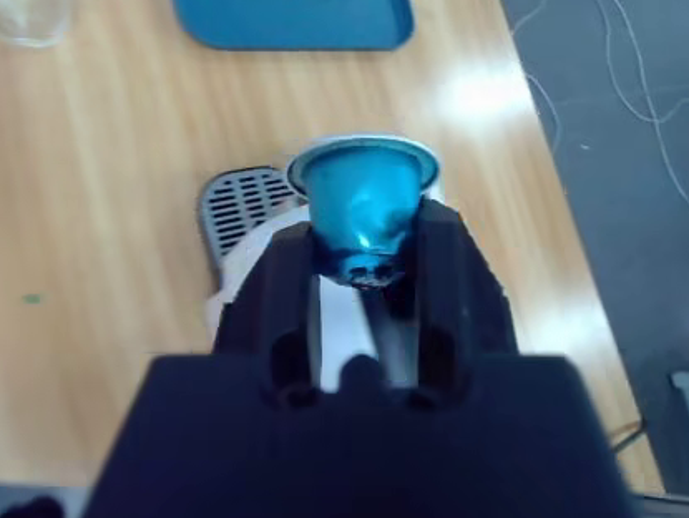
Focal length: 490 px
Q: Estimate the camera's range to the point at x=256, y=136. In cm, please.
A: About 43 cm
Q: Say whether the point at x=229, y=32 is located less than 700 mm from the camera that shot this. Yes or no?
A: Yes
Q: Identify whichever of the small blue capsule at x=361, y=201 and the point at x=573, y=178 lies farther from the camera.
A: The point at x=573, y=178
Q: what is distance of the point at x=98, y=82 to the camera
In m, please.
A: About 0.38 m
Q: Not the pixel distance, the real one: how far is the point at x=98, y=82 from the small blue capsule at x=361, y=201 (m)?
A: About 0.36 m
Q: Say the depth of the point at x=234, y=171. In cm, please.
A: About 39 cm
